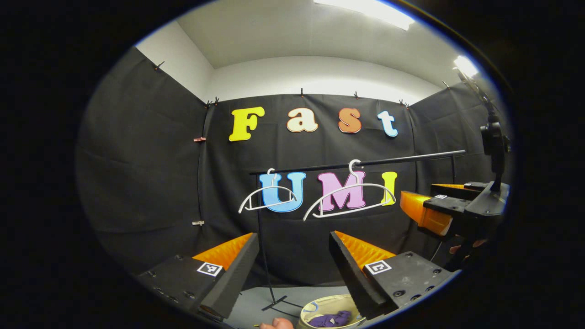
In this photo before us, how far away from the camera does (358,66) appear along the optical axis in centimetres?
138.3

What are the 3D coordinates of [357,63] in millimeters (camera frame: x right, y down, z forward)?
(908, -1651, 1391)

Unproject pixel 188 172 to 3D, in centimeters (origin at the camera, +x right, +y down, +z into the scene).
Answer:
(-75.2, 4.1, 86.1)

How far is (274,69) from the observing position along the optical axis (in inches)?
60.24

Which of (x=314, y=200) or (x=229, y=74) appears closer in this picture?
(x=314, y=200)

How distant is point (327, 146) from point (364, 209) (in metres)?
0.608

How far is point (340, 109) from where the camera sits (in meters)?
1.095

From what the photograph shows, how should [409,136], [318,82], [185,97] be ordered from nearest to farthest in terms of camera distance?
[185,97] < [409,136] < [318,82]

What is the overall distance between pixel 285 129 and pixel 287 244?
38.22 inches

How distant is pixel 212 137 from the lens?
1043 millimetres

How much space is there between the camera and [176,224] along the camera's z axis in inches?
25.71

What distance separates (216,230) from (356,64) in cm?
266.9

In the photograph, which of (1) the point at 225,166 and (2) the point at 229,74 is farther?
(2) the point at 229,74

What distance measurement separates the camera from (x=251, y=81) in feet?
4.927

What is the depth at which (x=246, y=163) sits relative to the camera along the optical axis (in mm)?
1024

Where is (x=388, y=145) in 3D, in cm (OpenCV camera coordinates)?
(80.8, -21.1, 103.5)

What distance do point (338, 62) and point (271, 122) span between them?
1.559 meters

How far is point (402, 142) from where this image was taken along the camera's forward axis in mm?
1030

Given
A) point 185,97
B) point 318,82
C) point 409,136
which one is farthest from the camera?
point 318,82

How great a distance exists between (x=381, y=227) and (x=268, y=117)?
134.1 cm

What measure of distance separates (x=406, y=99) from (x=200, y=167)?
8.084ft

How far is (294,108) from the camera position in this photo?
3.613 ft

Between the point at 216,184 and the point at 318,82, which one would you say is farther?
the point at 318,82
